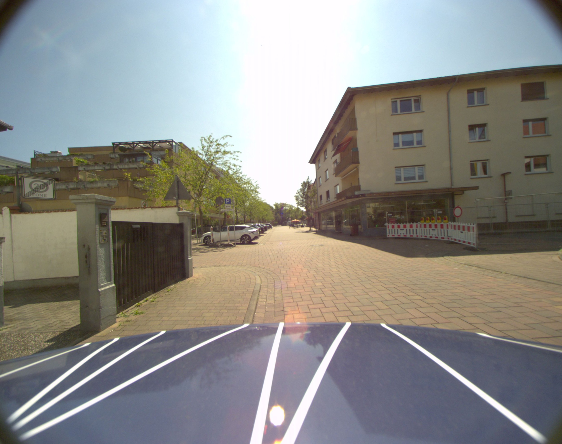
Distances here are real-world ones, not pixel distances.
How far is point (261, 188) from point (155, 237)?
3175 cm

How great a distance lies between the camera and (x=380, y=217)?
66.7 ft

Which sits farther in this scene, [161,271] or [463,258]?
[463,258]

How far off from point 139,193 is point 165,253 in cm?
1738

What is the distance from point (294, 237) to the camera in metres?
19.8

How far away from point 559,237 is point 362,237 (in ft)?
33.0

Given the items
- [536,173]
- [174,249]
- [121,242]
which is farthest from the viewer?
[536,173]

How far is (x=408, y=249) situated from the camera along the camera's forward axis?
956cm

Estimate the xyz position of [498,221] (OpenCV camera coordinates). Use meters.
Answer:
(16.90, -0.21, 15.39)

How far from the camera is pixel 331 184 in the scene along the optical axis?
81.8ft

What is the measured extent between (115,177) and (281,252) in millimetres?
20854

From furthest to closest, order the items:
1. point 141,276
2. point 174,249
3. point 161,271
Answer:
point 174,249 > point 161,271 > point 141,276

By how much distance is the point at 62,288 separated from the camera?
5321mm

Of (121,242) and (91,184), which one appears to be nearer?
(121,242)

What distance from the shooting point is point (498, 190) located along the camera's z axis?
15370 mm

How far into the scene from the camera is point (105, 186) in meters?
16.7

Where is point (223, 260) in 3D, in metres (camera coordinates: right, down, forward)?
(-2.75, 1.68, 9.25)

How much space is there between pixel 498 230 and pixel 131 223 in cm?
2321

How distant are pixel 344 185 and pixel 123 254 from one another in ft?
66.9

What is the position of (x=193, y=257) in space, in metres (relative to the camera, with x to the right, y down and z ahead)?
(-4.78, 1.77, 10.67)

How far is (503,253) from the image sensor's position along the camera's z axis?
7.98 metres

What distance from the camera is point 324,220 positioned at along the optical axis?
31202 millimetres
